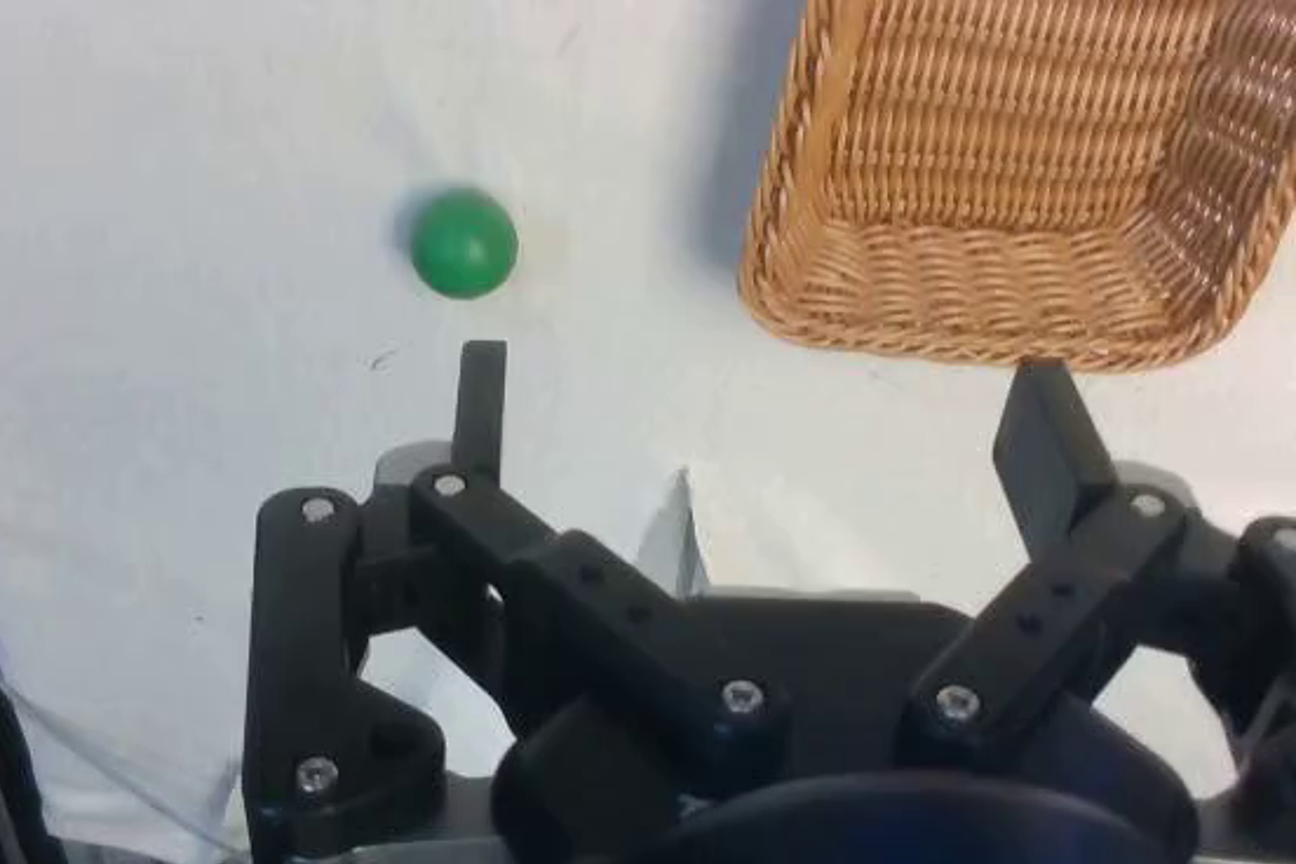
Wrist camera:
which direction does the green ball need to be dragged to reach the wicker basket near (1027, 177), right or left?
Right.

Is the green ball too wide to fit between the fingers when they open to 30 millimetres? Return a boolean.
True

